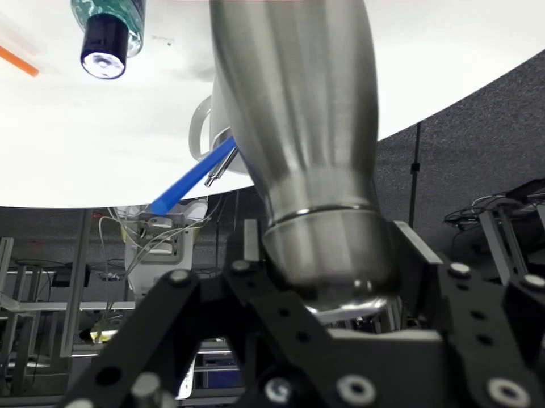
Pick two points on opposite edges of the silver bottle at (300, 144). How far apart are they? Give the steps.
Real span ≈ 5.2 cm
Opposite edges: (239, 151), (377, 137)
Apparent span = √((377 - 239)² + (151 - 137)²) = 139 px
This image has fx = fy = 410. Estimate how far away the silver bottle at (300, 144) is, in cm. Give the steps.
Depth = focal length · real span / apparent span = 410 · 5.2 / 139 = 15.3 cm
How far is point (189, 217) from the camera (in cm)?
283.6
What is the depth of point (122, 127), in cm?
51.7
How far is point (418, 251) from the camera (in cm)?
14.5
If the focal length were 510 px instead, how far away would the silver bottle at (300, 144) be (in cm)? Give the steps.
Depth = focal length · real span / apparent span = 510 · 5.2 / 139 = 19.1 cm
